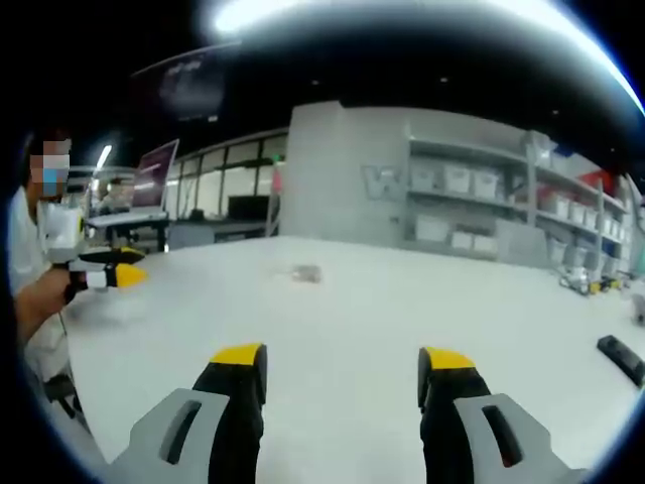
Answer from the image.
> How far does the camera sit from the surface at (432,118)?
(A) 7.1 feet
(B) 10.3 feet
A
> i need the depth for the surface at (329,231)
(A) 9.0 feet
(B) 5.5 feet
A
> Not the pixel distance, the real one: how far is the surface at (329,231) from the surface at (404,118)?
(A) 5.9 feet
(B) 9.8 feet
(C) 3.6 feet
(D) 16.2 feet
A
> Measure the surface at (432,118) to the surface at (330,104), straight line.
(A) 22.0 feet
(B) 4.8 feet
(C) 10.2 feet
B
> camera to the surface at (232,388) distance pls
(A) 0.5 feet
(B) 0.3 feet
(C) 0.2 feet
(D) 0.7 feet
C
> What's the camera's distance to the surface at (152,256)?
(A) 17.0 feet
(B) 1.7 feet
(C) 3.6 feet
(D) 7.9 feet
B
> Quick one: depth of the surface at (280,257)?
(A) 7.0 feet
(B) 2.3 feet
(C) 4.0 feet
B
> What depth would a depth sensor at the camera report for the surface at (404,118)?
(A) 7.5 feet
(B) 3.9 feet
A
